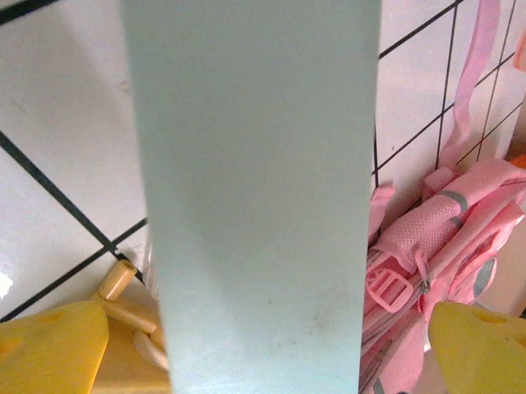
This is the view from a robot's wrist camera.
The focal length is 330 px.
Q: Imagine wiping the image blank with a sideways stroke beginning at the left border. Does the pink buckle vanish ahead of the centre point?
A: no
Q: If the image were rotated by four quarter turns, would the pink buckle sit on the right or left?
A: right
